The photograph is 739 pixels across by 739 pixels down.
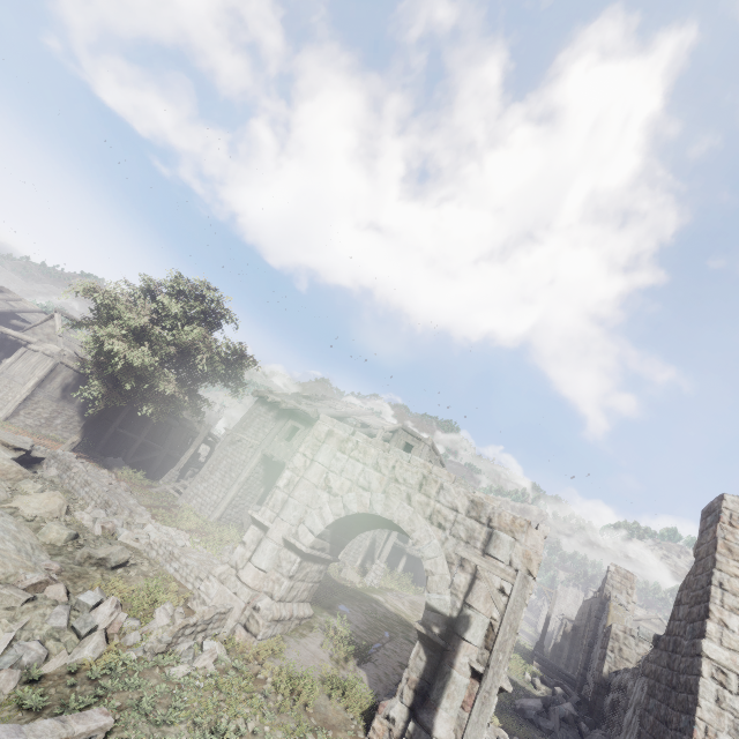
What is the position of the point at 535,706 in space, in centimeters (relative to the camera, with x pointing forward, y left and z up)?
(1305, -585, -1189)

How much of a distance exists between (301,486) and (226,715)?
521cm

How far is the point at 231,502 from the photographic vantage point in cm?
1981

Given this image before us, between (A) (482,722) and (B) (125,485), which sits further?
(B) (125,485)

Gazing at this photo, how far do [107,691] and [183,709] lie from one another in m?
1.38

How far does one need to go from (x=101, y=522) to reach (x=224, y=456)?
9.29m

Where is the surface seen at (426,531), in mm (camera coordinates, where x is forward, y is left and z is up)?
(9938, -1537, -4363)

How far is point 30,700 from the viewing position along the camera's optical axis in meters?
6.07

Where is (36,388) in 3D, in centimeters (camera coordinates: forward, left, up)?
(2486, 2241, -128)

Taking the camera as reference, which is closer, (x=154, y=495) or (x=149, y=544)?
(x=149, y=544)

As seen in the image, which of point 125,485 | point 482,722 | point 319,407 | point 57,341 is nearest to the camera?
point 482,722

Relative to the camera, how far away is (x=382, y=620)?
48.0 ft

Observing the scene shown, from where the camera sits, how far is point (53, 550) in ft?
33.3

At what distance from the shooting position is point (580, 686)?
18656 millimetres

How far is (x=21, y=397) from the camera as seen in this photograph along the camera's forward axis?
2402 centimetres

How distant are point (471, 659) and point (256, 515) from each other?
22.0 ft

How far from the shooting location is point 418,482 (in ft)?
35.4

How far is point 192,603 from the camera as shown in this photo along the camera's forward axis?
33.5 ft

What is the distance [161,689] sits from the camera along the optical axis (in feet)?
23.2

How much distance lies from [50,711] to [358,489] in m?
7.34

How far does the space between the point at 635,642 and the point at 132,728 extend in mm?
17797

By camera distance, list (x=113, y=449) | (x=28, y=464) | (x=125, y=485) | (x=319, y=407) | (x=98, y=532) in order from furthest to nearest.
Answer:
(x=113, y=449) → (x=319, y=407) → (x=125, y=485) → (x=28, y=464) → (x=98, y=532)

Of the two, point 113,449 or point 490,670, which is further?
point 113,449
